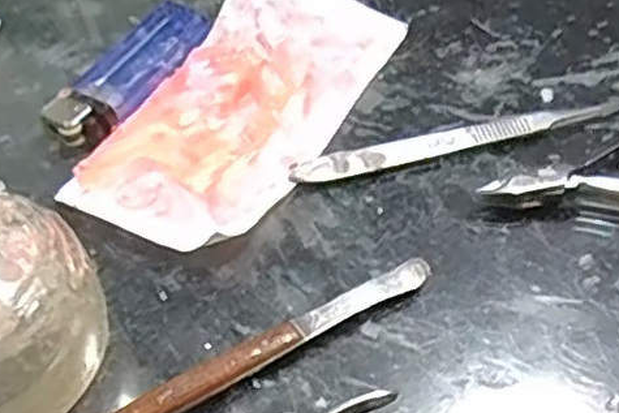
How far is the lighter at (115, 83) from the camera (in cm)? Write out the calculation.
Edges: (57, 137), (199, 12)
True span ≈ 7.6 cm
Apparent span = √((199 − 57)² + (137 − 12)²) = 189 px
Focal length ≈ 800 px
Depth = focal length × true span / apparent span = 800 × 7.6 / 189 = 32.2 cm
